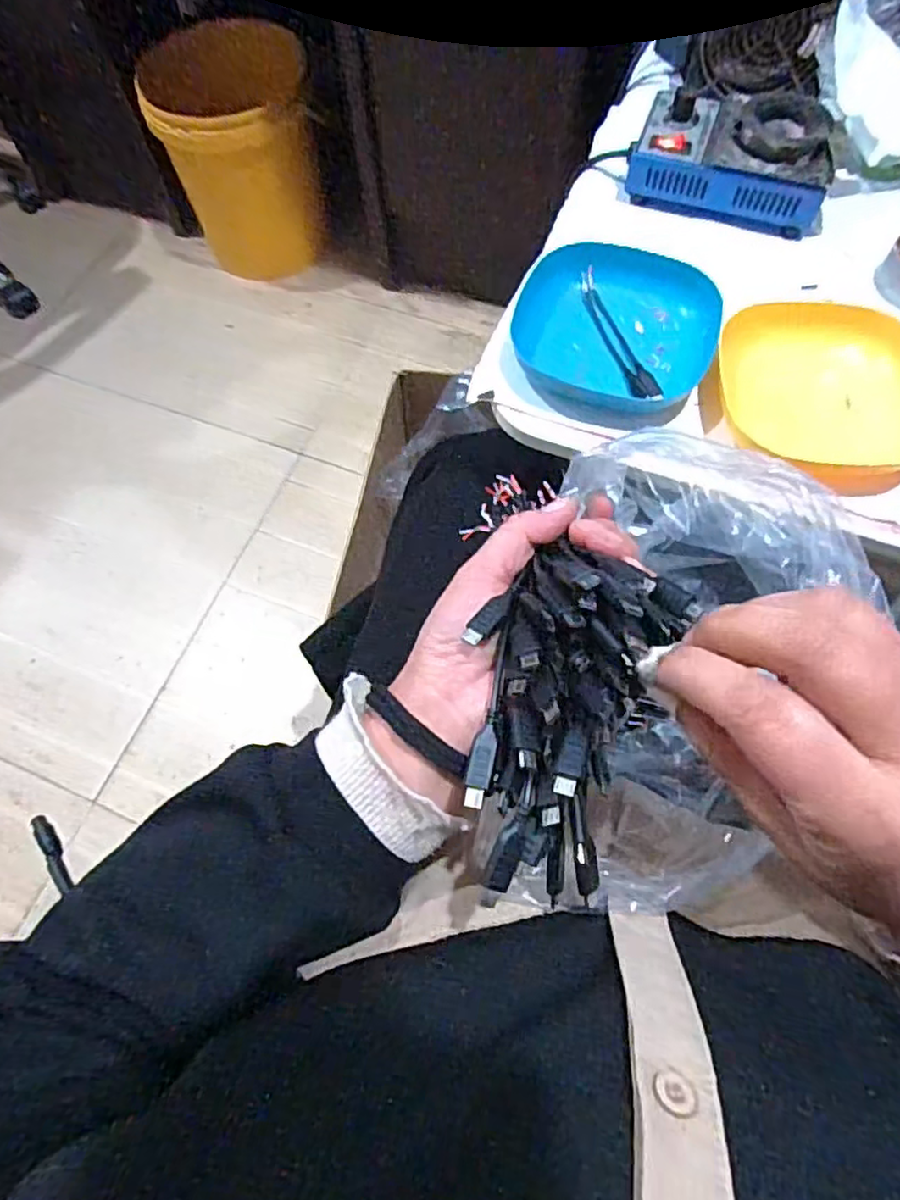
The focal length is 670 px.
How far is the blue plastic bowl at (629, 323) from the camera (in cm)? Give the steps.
Edges: (510, 330), (721, 330)
Physical size ~ 15.1 cm
Apparent size = 721 - 510 = 211 px
Depth = focal length * physical size / apparent size = 670 * 15.1 / 211 = 47.9 cm
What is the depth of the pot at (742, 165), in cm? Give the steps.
Edges: (626, 170), (833, 170)
Physical size ~ 16.6 cm
Apparent size = 833 - 626 = 207 px
Depth = focal length * physical size / apparent size = 670 * 16.6 / 207 = 53.7 cm
